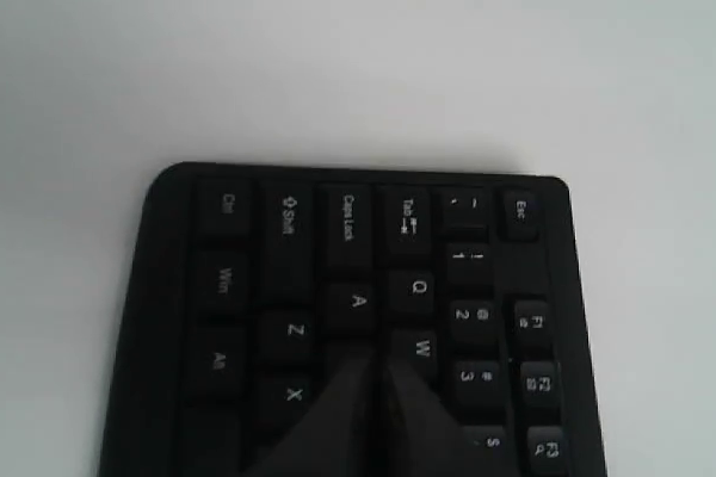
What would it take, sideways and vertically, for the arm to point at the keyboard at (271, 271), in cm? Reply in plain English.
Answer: 3.0 centimetres to the left and 0.9 centimetres up in the gripper's frame.
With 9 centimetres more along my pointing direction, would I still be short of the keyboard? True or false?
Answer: False.
